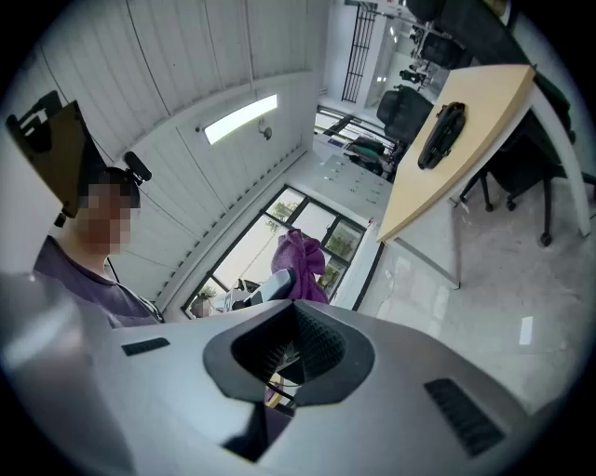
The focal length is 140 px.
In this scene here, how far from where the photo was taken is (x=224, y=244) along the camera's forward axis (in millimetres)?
2688

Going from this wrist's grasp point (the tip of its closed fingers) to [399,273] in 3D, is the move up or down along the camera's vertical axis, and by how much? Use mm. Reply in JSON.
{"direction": "down", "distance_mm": 486}

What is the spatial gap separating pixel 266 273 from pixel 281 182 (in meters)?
2.163

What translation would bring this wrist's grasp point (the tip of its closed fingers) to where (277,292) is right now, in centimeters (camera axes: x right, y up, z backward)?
(-1.7, -1.7, -5.7)

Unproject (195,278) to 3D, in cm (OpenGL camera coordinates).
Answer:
(-200.1, -86.9, -236.8)

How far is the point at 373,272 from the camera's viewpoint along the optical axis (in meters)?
2.456

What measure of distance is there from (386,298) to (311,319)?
213.0 centimetres

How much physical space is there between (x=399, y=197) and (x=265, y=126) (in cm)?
250.7

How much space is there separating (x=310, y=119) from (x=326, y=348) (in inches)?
155.90

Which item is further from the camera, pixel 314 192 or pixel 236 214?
pixel 314 192

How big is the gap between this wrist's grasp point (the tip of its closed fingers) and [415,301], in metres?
1.735

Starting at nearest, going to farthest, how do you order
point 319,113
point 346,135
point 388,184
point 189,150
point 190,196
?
1. point 189,150
2. point 190,196
3. point 388,184
4. point 346,135
5. point 319,113

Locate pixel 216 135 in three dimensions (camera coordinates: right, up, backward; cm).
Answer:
(-87.1, 108.8, -122.6)

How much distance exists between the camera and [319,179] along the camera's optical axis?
262.8 cm

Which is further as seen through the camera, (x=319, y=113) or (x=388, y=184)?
(x=319, y=113)

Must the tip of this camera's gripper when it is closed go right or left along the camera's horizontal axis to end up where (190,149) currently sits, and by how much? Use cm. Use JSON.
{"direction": "left", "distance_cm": 129.4}

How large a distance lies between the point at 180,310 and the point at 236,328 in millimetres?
3594

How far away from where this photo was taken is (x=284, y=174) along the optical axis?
3.304 meters

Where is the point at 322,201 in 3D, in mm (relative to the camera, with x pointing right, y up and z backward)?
(604, 770, -3155)

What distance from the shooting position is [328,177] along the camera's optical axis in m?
2.575

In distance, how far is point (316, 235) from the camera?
291.5 cm

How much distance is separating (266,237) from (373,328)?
2.903 m

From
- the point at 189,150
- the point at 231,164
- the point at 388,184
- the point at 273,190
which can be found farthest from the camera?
the point at 273,190

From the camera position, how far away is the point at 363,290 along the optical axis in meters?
2.341

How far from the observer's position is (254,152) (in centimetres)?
236.0

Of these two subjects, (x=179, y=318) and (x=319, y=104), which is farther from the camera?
(x=319, y=104)

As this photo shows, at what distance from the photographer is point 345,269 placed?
2685 millimetres
